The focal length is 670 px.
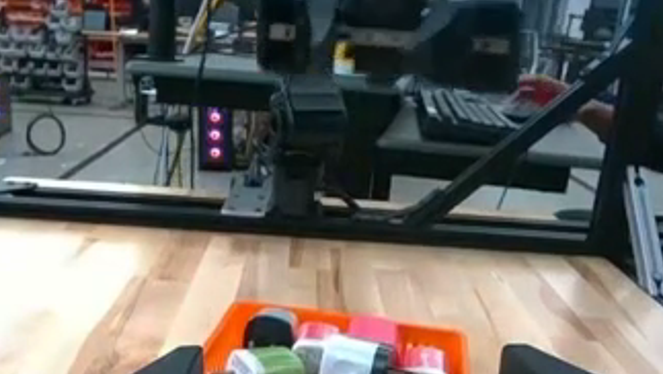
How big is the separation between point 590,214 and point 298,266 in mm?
401

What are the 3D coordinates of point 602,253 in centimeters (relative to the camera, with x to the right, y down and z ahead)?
(30.5, 7.7, 76.4)

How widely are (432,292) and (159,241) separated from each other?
0.290m

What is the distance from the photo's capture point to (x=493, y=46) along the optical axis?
1.545 feet

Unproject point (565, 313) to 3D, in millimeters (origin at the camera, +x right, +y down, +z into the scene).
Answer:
(211, 115, 604)

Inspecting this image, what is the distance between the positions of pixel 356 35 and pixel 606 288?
37.5 cm

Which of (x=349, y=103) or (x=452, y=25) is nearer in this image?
(x=452, y=25)

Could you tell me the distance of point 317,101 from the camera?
0.731 metres

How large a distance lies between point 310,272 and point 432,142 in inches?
18.70

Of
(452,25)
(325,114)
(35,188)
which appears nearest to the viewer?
(452,25)

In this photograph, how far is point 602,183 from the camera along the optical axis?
76.3 cm

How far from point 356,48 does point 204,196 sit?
377 millimetres

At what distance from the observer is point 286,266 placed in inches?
26.00

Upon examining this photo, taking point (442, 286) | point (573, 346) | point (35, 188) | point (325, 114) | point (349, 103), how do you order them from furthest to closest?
point (349, 103)
point (35, 188)
point (325, 114)
point (442, 286)
point (573, 346)

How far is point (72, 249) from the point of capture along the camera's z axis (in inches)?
25.76

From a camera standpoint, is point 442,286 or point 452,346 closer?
point 452,346

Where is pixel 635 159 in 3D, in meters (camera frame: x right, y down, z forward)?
(0.329, -0.028, 0.746)

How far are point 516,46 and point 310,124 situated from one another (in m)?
0.298

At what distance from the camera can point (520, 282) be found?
0.669 metres

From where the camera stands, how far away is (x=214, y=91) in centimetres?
99.7

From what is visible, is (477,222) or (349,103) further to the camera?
(349,103)

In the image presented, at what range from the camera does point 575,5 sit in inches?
151.90

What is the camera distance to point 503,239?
76.8cm
